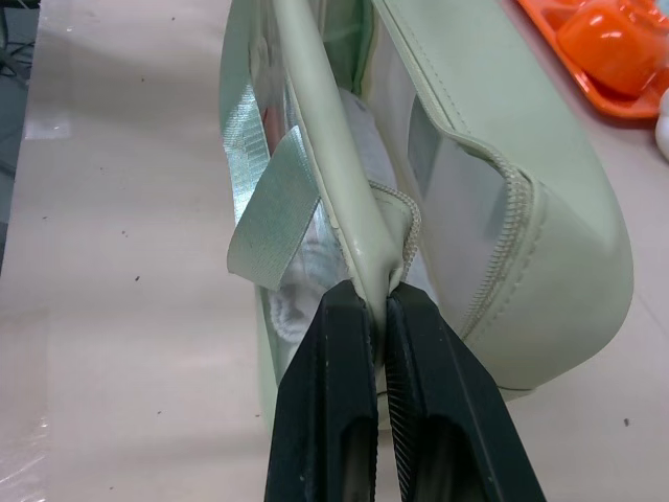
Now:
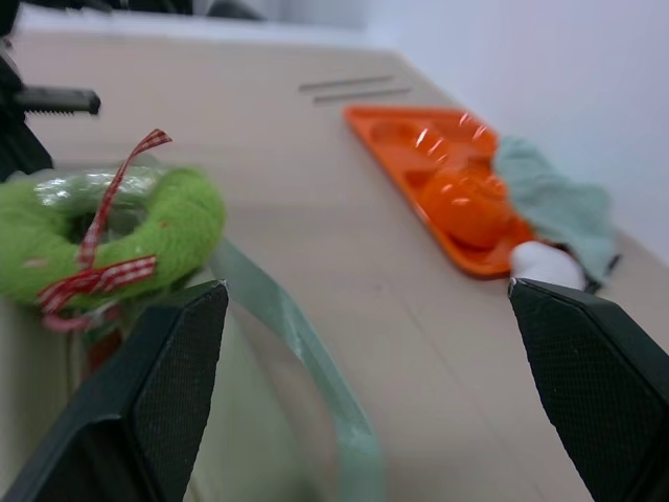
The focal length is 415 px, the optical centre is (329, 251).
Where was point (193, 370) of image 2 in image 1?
on the gripper
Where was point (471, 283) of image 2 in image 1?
[609, 124]
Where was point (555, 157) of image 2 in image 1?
out of view
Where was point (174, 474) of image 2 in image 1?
on the gripper
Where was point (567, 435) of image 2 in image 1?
on the gripper
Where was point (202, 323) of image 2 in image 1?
on the gripper
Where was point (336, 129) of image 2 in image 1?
out of view
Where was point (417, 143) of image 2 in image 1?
out of view
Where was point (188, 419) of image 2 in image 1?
on the gripper
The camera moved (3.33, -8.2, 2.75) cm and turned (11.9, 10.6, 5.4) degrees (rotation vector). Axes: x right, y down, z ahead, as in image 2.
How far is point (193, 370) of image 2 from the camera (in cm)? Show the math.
In image 1: it moves with the camera, so can't triangulate
Depth by eye ~ 7.7 cm
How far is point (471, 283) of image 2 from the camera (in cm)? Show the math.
In image 1: (609, 124)
Lens distortion: small
Corrected for the turn = (609, 124) rotated by (-11.9, -10.6, -5.4) degrees = (492, 202)
Shift in y = 202 - 283 = -81 px
Pixels from centre = 202 - 251 = -49 px
Depth = (focal length * move down - pixels from centre * move ahead) / shift = (415 * (-8.2) - (-49) * 2.75) / (-81) = (-3403 - (-134.75)) / (-81) = -3268.25 / (-81) = 40.3 cm
